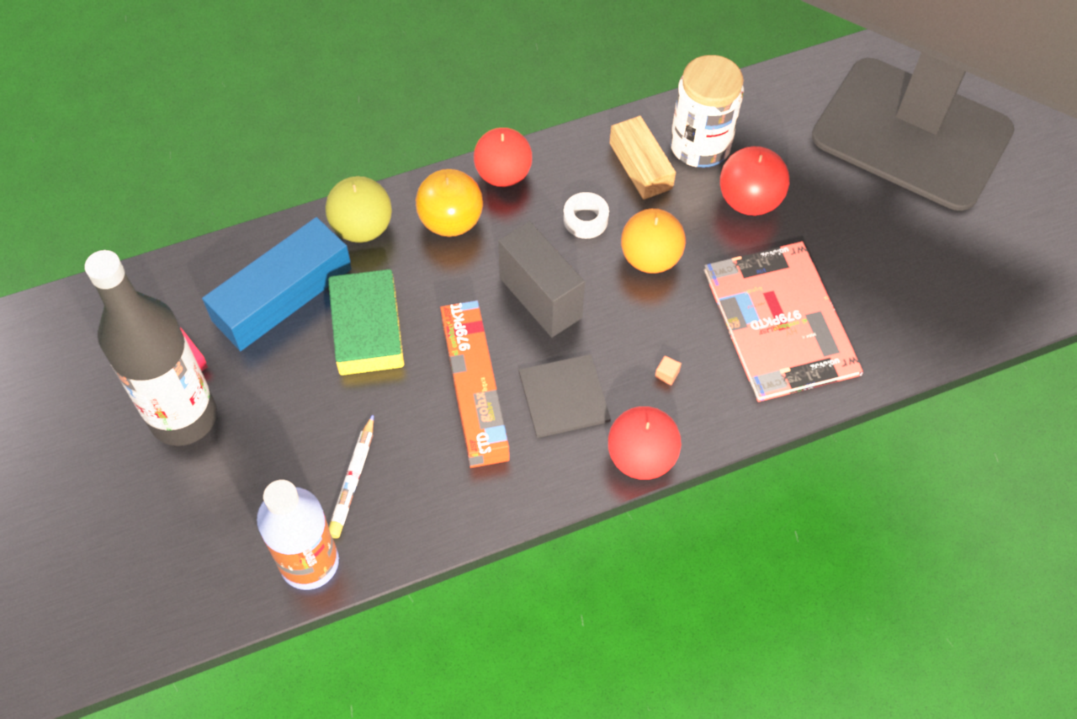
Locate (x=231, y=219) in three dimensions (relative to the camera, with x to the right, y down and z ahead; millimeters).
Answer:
(-580, -265, 2368)

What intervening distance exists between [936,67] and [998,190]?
0.176 metres

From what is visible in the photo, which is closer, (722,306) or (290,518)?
(290,518)

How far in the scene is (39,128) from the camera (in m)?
2.470

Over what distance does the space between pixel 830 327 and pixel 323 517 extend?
618 mm

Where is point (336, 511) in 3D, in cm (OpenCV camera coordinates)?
(-21.3, 16.0, 132.0)

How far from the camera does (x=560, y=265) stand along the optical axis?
139.3cm

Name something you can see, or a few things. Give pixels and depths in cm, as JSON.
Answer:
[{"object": "block", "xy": [642, 157], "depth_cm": 152.3}]

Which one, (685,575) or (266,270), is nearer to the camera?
(266,270)

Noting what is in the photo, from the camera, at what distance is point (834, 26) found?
2.621m

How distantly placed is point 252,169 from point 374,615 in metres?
0.933

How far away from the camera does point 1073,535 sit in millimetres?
2074

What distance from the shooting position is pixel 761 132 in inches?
62.56

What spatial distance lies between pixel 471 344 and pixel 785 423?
359mm

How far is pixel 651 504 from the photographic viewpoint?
2094 millimetres

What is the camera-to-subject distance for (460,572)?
1.323 metres

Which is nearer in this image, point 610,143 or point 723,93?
point 723,93

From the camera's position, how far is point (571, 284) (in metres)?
1.382
